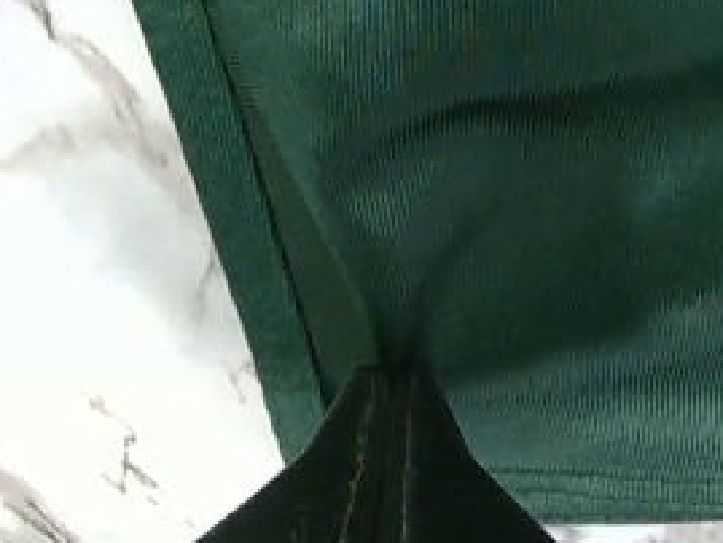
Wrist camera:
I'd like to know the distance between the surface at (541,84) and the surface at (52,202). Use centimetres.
7.0 cm
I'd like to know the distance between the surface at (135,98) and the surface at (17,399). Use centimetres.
6.6 cm
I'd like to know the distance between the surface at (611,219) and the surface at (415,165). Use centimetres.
2.6 cm
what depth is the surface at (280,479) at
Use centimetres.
10.2 cm
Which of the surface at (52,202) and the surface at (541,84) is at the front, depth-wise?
the surface at (541,84)
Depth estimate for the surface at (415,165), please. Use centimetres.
13.1 cm
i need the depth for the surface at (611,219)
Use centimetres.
13.3 cm
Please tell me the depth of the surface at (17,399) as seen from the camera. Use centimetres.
17.7 cm
